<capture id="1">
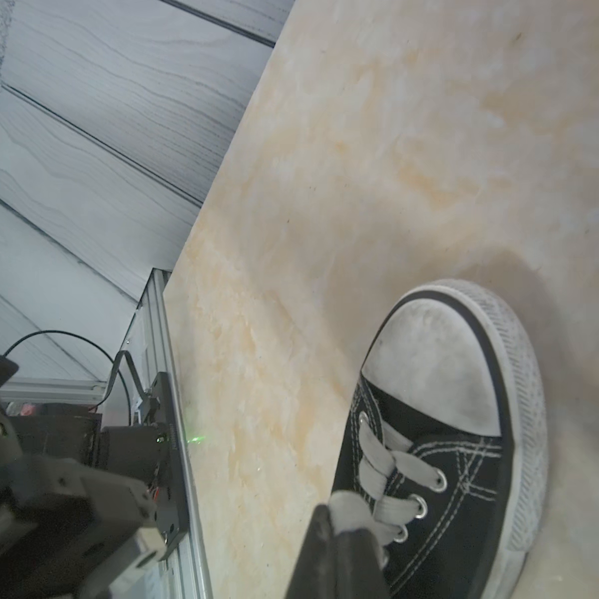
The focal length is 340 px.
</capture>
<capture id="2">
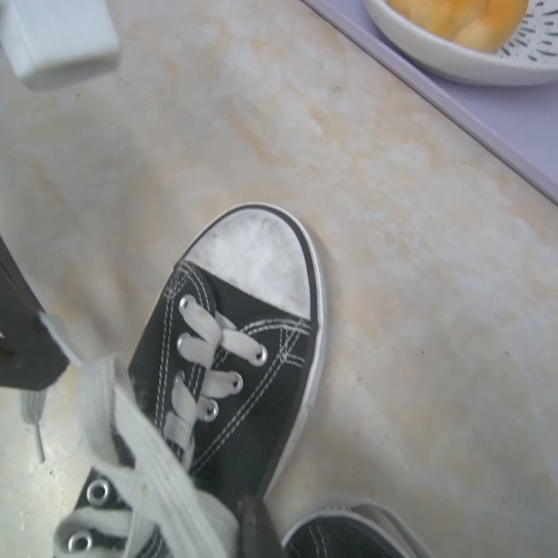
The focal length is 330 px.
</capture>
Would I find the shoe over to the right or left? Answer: left
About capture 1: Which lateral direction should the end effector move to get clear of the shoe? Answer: left
